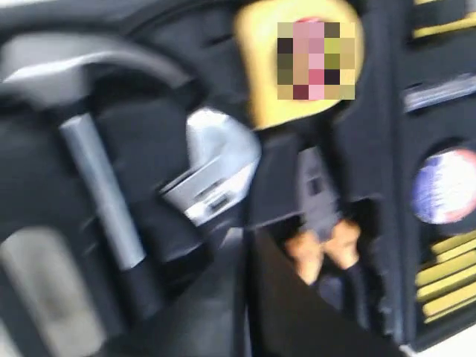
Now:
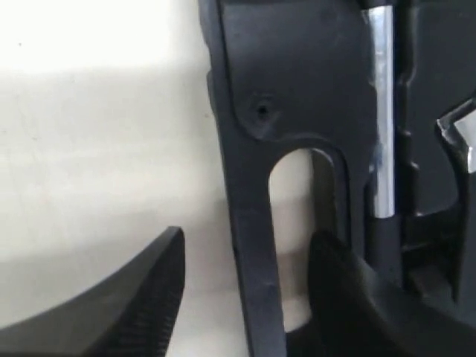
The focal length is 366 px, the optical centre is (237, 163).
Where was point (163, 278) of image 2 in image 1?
on the gripper
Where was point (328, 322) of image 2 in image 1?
on the gripper
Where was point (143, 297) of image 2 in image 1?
on the gripper
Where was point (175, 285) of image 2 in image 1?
on the gripper
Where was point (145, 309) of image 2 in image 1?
on the gripper
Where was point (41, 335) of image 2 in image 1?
on the gripper
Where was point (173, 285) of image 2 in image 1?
on the gripper
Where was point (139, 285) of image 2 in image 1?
on the gripper
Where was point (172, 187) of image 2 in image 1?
out of view
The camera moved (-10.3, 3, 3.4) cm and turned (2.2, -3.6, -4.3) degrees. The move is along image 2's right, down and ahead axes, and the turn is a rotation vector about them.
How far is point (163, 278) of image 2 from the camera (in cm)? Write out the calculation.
In image 1: it moves with the camera, so can't triangulate
Depth by eye ≈ 9.4 cm
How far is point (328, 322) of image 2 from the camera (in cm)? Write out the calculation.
In image 1: it moves with the camera, so can't triangulate
Depth by eye ≈ 9.9 cm
